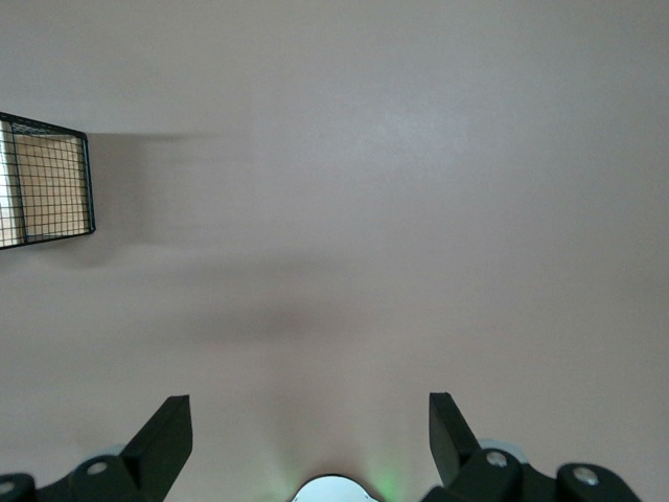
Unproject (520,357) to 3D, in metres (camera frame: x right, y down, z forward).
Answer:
(0.310, 0.177, 0.682)

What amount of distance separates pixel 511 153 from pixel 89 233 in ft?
2.235

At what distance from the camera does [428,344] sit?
68.0 centimetres

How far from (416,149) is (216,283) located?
0.387m

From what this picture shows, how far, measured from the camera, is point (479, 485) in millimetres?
94

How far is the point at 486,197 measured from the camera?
0.637 metres

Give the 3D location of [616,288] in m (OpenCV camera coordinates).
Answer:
(0.459, 0.058, 0.660)

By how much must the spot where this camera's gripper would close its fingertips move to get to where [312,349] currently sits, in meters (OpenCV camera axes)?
(-0.032, 0.104, 0.520)

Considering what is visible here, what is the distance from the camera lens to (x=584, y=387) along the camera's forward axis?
69.0 cm

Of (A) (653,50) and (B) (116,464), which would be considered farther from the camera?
(A) (653,50)

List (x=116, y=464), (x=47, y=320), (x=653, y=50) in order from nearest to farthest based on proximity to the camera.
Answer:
(x=116, y=464)
(x=653, y=50)
(x=47, y=320)

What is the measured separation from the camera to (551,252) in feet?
2.135

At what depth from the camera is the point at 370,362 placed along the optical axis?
2.253 ft

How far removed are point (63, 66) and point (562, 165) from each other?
30.87 inches

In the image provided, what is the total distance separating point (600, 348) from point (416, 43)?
1.909ft

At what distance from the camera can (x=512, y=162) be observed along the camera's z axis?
628 millimetres

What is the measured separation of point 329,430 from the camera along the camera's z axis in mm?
710

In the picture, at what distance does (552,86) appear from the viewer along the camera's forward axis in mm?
608

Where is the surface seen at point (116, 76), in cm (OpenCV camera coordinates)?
(-33.7, -26.8, 61.2)

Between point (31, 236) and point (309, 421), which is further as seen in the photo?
point (309, 421)

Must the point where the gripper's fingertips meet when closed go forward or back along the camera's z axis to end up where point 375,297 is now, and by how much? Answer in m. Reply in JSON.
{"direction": "forward", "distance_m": 0.503}

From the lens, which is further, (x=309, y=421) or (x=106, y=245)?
(x=309, y=421)

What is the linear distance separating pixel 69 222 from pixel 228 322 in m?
0.288

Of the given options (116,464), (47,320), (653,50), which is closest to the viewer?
(116,464)

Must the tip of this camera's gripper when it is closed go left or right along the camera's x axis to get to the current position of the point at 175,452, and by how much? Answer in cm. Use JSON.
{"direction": "left", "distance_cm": 4.3}

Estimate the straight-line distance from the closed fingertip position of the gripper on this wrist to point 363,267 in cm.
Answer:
49.9

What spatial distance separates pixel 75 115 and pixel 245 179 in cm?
27.9
